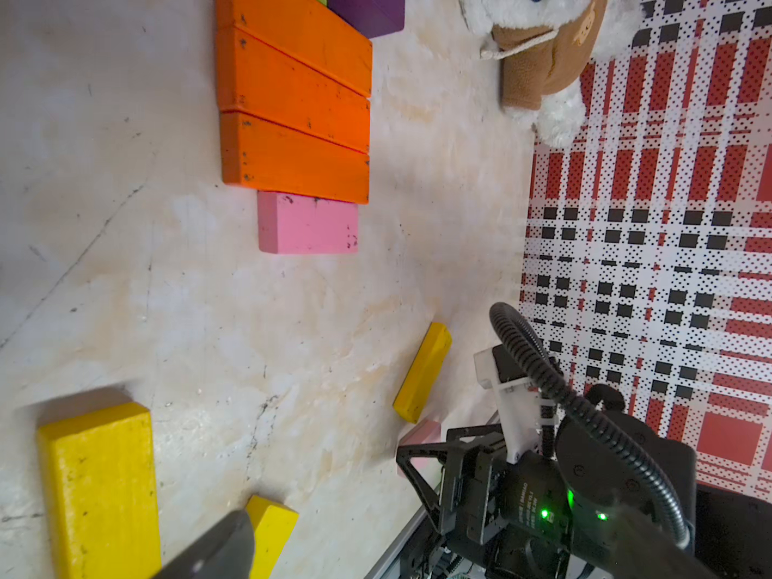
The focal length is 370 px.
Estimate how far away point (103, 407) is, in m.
0.146
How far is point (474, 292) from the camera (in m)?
0.464
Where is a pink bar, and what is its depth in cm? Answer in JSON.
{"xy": [302, 225], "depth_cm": 19.9}
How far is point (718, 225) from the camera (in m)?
0.523
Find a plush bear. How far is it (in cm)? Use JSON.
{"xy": [550, 35], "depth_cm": 36.5}
